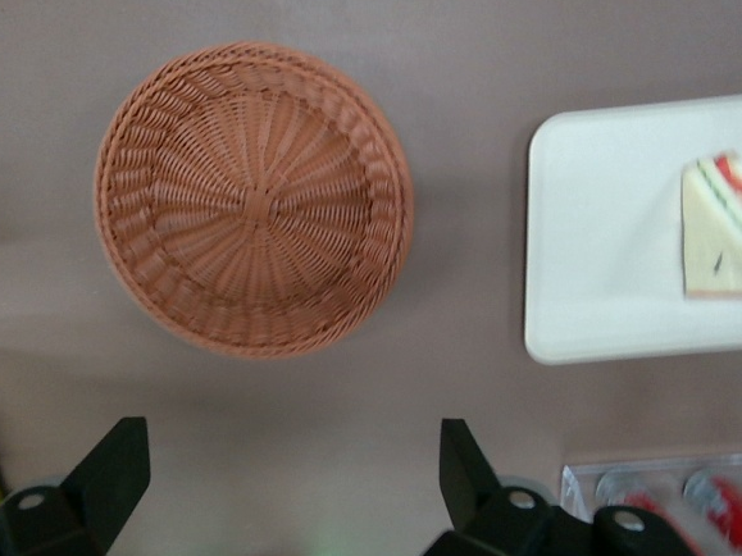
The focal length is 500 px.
How wide should I open the fingers to get around the reddish-brown wicker basket at (x=253, y=183)?
(a) 176.4 centimetres (b) 28.9 centimetres (c) 96.5 centimetres (d) 52.8 centimetres
Answer: (b) 28.9 centimetres
Work out how far the reddish-brown wicker basket at (x=253, y=183) is from the camera's viewpoint.
(a) 48.6 centimetres (b) 99.5 centimetres
Answer: (a) 48.6 centimetres
